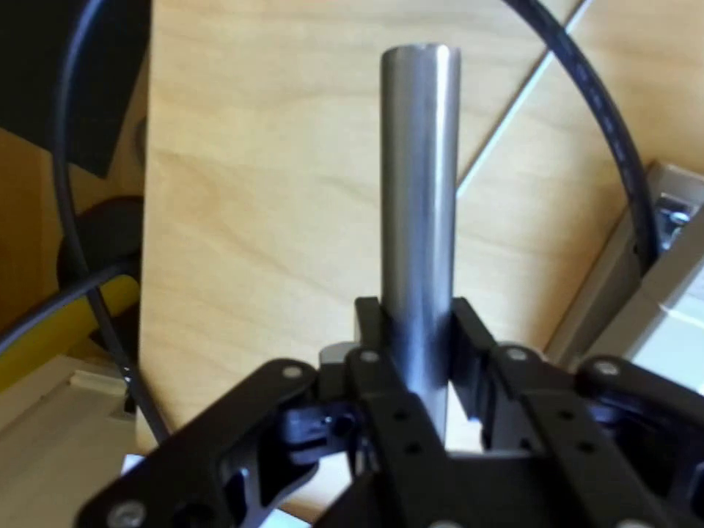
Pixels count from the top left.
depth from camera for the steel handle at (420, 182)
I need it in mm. approx. 144 mm
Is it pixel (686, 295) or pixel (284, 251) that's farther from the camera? pixel (284, 251)
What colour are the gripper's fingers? The gripper's fingers are black.
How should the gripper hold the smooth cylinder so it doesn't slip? Grip firmly around its sides
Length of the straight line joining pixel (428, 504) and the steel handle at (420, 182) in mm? approx. 89 mm
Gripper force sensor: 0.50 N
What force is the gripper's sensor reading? The gripper's force sensor reads 0.50 N.
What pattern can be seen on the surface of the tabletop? Light wood grain
